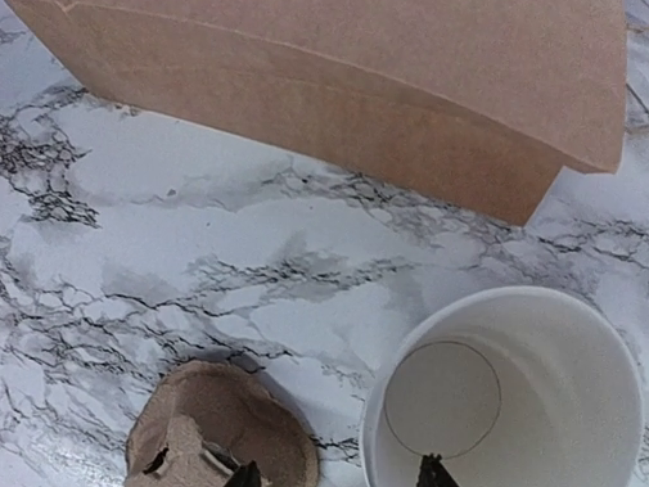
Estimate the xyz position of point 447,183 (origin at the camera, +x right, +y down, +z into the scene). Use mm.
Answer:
(69, -34, 240)

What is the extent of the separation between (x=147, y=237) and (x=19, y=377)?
13.7 centimetres

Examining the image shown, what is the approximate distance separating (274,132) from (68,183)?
152mm

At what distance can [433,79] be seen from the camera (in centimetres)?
14.8

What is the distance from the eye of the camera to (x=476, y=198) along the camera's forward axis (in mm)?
242

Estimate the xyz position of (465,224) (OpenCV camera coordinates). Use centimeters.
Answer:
(8.3, -1.2, 25.3)

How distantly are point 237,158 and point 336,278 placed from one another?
0.10 metres

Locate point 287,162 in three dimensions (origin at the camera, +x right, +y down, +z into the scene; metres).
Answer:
(-0.023, -0.049, 0.267)

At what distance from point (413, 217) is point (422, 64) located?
11.8cm

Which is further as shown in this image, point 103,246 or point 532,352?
point 103,246

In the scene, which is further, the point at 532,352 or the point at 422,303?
the point at 422,303

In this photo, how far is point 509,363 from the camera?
20.6 cm

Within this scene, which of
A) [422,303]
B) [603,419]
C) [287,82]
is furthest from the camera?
[422,303]

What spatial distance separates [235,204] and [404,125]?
0.11 m

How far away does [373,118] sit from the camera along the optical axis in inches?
8.67

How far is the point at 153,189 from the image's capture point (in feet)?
0.88

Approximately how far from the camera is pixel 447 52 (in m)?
0.15

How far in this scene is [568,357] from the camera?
157 mm

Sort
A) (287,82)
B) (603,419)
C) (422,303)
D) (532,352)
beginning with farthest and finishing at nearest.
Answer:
(422,303) > (287,82) > (532,352) > (603,419)

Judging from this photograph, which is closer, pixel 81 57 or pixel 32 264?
pixel 81 57

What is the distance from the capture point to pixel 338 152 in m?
0.25

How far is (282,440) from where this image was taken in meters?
0.22

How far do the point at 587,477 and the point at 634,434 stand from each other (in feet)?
0.09
